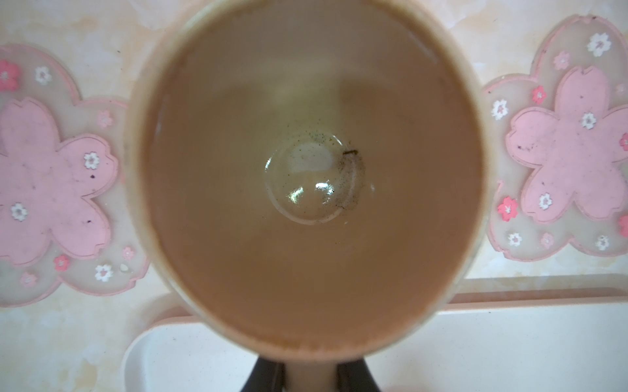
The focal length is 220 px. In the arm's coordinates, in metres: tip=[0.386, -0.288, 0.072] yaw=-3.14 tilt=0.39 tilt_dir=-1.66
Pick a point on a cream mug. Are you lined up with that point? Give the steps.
Cream mug: pixel (308, 172)
Spot straight below the gripper: (304, 264)
Error right in the image ≈ 0.002 m
Error up in the image ≈ 0.059 m
Image right, in the arm's axes = (cos(yaw), sin(yaw)) = (cos(-3.14), sin(-3.14)) = (-1.000, -0.002)
Image up, in the arm's axes = (-sin(yaw), cos(yaw)) = (0.002, -1.000)
Move = error right × image right + error up × image up = 0.002 × (-1.000, -0.002) + 0.059 × (0.002, -1.000) = (-0.002, -0.059) m
New position = tip + move = (0.386, -0.288) + (-0.002, -0.059) = (0.384, -0.347) m
Distance to move = √((-0.002)² + (-0.059)²) = 0.059 m
Lined up (within 0.02 m)? 0.059 ≥ 0.02, so no
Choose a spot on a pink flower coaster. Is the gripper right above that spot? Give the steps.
Pink flower coaster: pixel (559, 110)
Spot straight below the gripper: (304, 264)
Error right in the image ≈ 0.171 m
Error up in the image ≈ 0.098 m
Image right, in the arm's axes = (cos(yaw), sin(yaw)) = (cos(-3.14), sin(-3.14)) = (-1.000, -0.002)
Image up, in the arm's axes = (-sin(yaw), cos(yaw)) = (0.002, -1.000)
Move = error right × image right + error up × image up = 0.171 × (-1.000, -0.002) + 0.098 × (0.002, -1.000) = (-0.171, -0.098) m
New position = tip + move = (0.386, -0.288) + (-0.171, -0.098) = (0.215, -0.386) m
Distance to move = √((-0.171)² + (-0.098)²) = 0.197 m
Lined up (within 0.02 m)? 0.197 ≥ 0.02, so no
